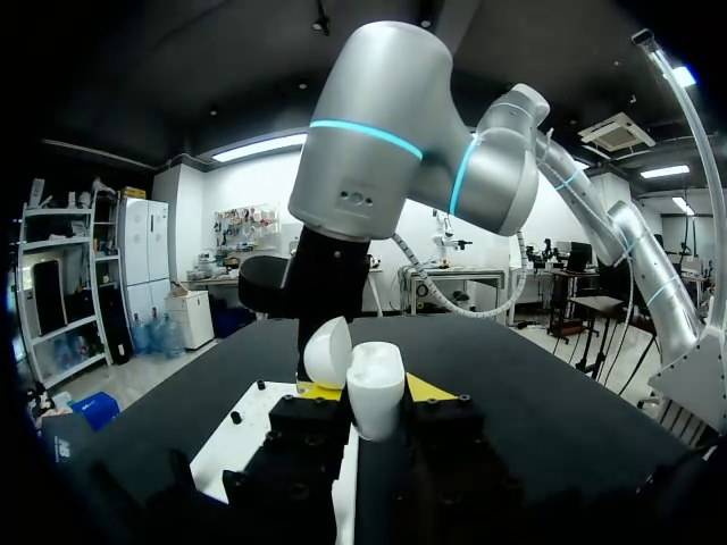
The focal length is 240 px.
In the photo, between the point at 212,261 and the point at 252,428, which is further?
the point at 212,261

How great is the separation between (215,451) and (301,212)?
242 millimetres

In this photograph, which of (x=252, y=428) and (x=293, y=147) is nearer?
(x=252, y=428)

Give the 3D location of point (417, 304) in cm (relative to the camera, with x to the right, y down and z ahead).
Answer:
(44.4, 22.6, 285.2)

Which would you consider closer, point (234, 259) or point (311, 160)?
point (311, 160)

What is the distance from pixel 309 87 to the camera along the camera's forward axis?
2.21 metres

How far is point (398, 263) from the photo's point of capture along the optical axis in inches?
118.81

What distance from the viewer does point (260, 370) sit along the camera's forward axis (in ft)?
1.16

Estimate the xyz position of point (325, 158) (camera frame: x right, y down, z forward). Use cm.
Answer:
(-3.7, -8.7, 14.4)

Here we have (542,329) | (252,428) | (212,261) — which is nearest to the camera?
(252,428)

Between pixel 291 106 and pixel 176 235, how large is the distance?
2.37 metres

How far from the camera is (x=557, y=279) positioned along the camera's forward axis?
97.73 inches

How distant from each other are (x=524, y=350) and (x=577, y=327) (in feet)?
9.28

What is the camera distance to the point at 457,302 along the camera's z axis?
304.7 centimetres

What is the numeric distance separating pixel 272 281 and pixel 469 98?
3.51m

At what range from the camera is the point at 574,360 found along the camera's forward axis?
63.67 inches

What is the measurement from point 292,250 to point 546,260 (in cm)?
329.1

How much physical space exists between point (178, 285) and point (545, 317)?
4725 millimetres

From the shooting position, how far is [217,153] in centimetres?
232.4

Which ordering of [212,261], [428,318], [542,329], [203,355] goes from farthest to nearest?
[212,261], [542,329], [428,318], [203,355]

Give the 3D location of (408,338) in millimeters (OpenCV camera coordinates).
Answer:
(61, 115, 509)

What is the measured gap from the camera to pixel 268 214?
2.94 metres

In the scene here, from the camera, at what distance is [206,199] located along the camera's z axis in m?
2.93
